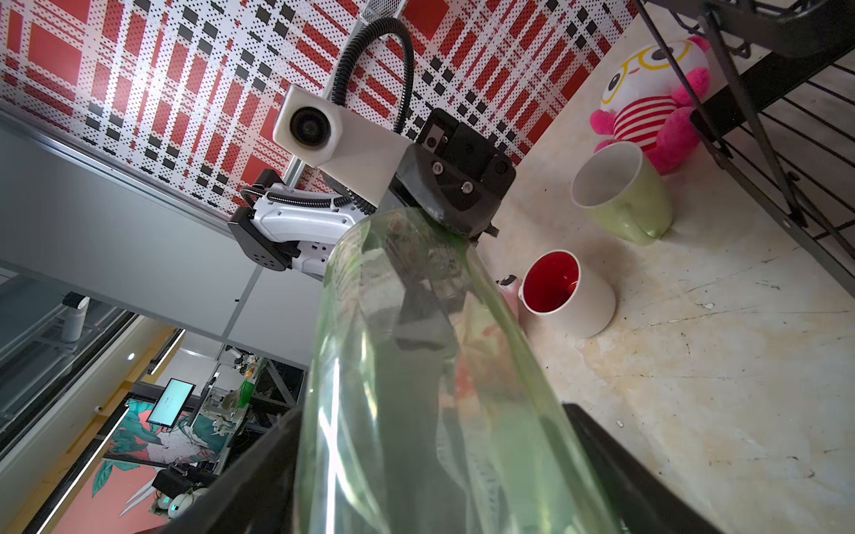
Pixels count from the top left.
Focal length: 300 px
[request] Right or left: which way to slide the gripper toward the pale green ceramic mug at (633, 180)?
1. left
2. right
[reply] 2.
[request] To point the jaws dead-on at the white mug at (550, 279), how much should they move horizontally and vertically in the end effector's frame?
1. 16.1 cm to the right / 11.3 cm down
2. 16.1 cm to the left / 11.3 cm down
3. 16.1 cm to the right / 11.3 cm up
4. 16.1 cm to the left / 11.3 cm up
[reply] 1.
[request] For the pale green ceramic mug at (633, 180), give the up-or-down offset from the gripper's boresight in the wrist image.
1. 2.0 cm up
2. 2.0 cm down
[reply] 1.
